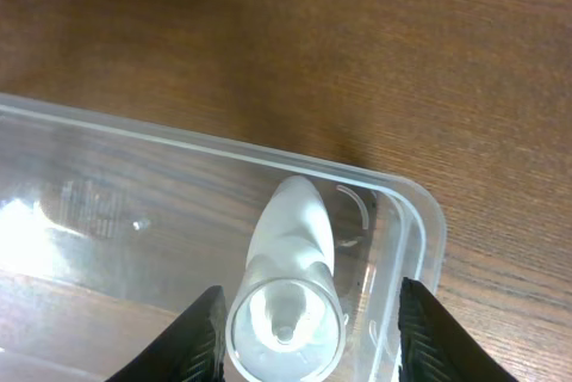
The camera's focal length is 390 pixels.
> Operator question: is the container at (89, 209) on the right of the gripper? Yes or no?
No.
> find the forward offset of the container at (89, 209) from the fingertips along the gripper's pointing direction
About 15 cm.
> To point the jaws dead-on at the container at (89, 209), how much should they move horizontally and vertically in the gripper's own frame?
14 cm to the left, 6 cm down.
